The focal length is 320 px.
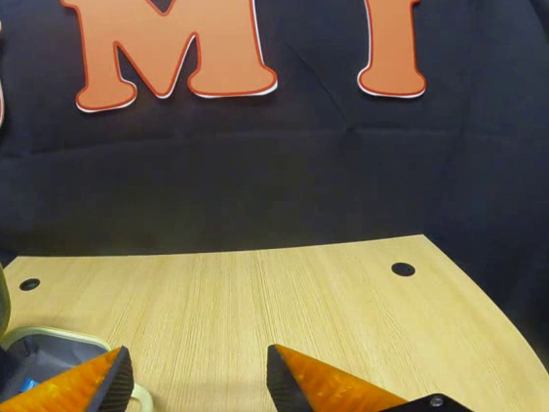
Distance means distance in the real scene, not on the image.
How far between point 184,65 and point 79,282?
52.8cm

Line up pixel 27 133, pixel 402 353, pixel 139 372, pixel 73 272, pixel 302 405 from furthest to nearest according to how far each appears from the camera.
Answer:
pixel 73 272, pixel 27 133, pixel 402 353, pixel 139 372, pixel 302 405

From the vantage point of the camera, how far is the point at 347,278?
0.584 meters

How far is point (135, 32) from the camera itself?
1.305ft

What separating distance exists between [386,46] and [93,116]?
0.544 m

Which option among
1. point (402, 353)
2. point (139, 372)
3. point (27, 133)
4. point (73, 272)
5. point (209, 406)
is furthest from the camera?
point (73, 272)

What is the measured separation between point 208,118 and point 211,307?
36.6 cm

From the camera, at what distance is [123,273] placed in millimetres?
582

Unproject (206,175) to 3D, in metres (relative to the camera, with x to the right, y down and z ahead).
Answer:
(-0.122, -0.064, 0.558)

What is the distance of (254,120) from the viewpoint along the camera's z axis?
1.684 ft

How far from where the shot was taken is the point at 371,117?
0.535 metres

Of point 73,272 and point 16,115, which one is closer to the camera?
point 16,115

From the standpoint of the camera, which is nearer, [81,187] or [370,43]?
[370,43]

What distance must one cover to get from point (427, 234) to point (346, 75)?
0.464 metres

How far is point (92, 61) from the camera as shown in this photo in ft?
1.342

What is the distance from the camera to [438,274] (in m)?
0.580

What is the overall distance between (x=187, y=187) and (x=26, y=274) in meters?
0.465

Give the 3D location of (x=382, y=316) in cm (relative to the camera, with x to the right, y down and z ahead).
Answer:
(19.5, 20.5, 48.1)

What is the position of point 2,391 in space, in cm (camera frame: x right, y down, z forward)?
(-35.6, 30.2, 23.2)

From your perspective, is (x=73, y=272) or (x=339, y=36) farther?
(x=73, y=272)

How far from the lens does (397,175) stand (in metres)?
0.607

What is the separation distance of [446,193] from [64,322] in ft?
2.765

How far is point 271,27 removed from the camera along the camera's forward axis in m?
0.431
